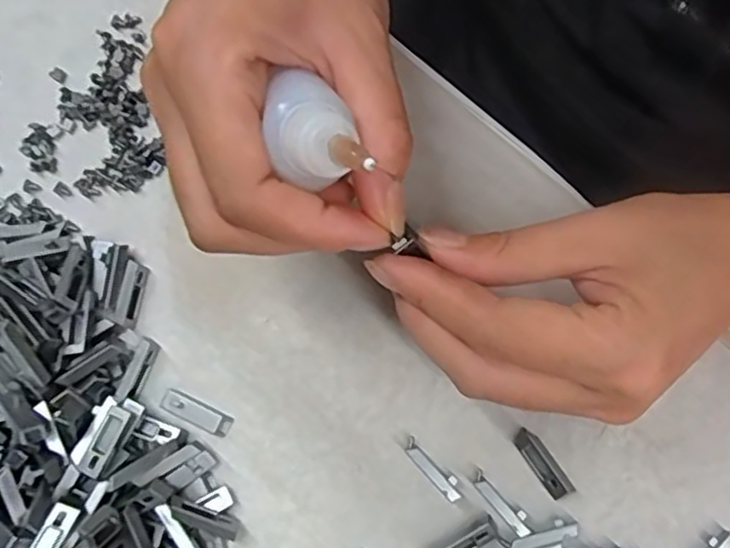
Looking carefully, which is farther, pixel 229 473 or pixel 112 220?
pixel 112 220

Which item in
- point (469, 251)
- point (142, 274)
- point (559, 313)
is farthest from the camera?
point (142, 274)

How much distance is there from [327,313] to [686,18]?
17.5 cm

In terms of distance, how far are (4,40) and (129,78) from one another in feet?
0.184

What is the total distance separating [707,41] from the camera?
241 millimetres

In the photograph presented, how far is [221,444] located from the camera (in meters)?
0.239

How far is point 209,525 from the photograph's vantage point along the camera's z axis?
0.222 meters

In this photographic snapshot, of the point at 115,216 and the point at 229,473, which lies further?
the point at 115,216

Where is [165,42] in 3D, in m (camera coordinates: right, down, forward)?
(-0.045, -0.053, 0.166)

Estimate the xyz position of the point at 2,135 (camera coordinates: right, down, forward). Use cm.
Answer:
(-13.9, -5.2, 28.4)

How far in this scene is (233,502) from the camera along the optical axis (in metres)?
0.230

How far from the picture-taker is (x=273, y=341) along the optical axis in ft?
0.801

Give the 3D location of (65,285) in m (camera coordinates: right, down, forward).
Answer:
(-0.104, 0.006, 0.249)

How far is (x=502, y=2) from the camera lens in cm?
34.8

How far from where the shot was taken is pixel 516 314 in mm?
166

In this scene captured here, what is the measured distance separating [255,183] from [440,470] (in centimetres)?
11.8

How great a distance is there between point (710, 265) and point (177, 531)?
186 millimetres

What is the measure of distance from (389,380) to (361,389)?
0.010 meters

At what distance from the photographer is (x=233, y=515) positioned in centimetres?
23.1

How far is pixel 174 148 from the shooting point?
0.181 m

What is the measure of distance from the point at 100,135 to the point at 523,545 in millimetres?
222

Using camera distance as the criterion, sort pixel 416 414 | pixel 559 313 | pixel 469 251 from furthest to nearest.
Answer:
pixel 416 414, pixel 469 251, pixel 559 313

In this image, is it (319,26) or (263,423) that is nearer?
(319,26)
